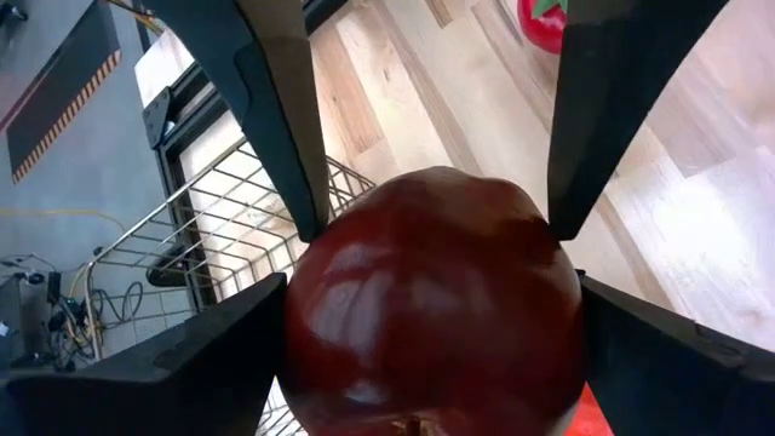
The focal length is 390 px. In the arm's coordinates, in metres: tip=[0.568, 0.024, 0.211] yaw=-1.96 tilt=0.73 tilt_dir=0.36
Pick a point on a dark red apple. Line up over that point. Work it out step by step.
Dark red apple: at (434, 340)
Going straight down, the gripper lands at: (427, 290)
Gap right in the image ~ 0.019 m
Gap up in the image ~ -0.009 m
Image right, in the arm's axes = (cos(yaw), sin(yaw)) = (cos(-1.96), sin(-1.96)) = (-0.379, -0.925)
Image up, in the arm's axes = (-sin(yaw), cos(yaw)) = (0.925, -0.379)
Move = gap right * image right + gap up * image up = 0.019 * (-0.379, -0.925) + (-0.009) * (0.925, -0.379) = (-0.016, -0.014) m
New position = tip + move = (0.568, 0.024) + (-0.016, -0.014) = (0.552, 0.010) m
Length of the move = sqrt((-0.016)**2 + (-0.014)**2) = 0.021 m
Lined up before moving (within 0.02 m)? 0.021 >= 0.02, so no
